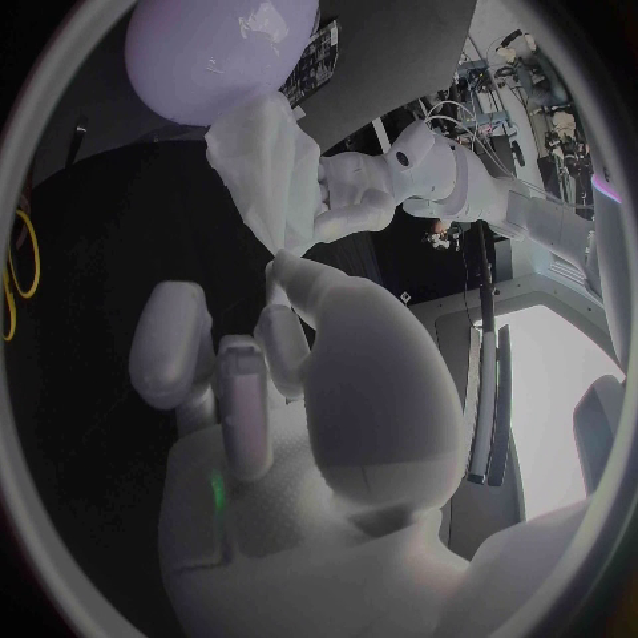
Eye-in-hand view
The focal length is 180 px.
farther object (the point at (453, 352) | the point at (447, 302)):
point at (447, 302)
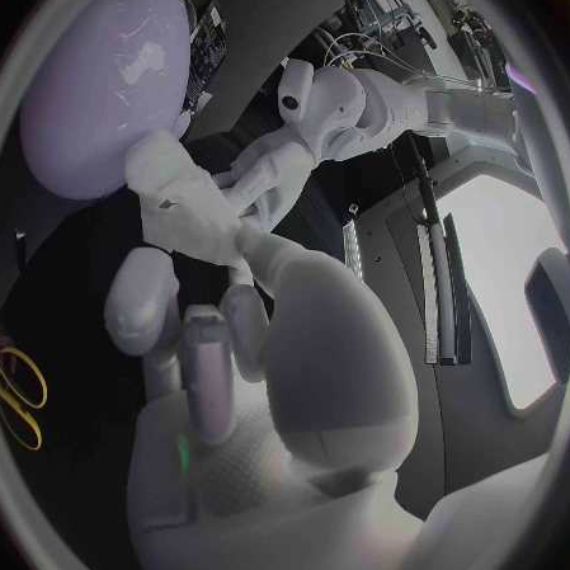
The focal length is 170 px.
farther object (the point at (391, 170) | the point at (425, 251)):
point at (391, 170)
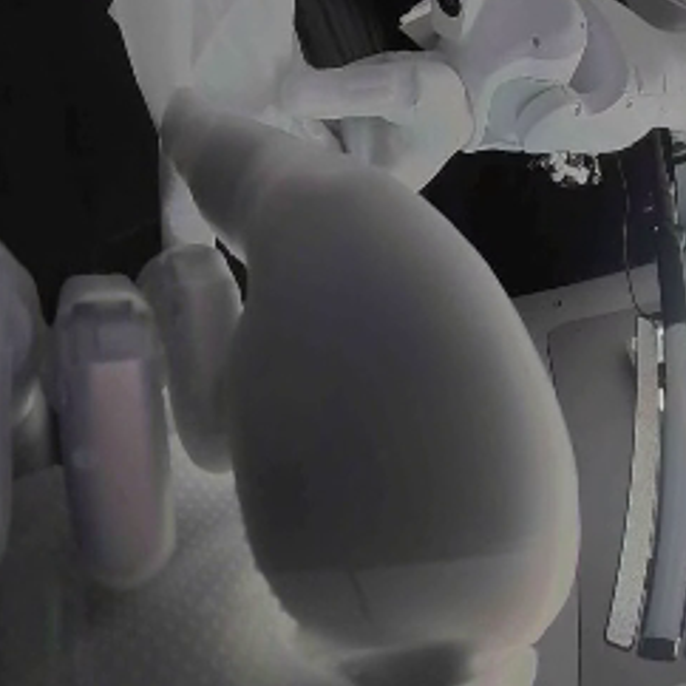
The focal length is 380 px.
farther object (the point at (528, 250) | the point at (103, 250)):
point at (528, 250)
